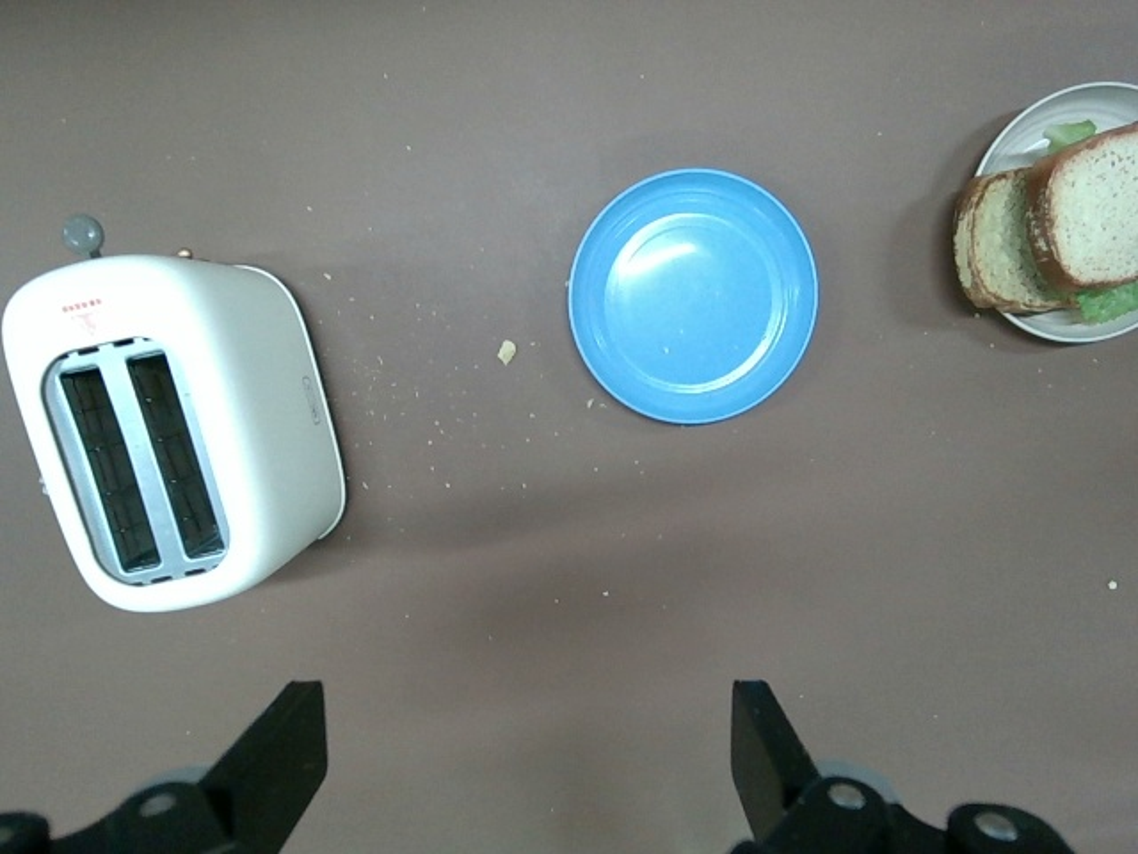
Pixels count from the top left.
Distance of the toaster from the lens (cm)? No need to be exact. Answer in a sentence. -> The depth is 43 centimetres.
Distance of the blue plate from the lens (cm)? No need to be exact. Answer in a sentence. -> The depth is 56 centimetres.
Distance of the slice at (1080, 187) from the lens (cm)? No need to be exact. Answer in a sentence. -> The depth is 48 centimetres.
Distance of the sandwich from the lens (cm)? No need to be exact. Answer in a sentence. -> The depth is 49 centimetres.
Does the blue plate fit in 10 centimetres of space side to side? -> No.
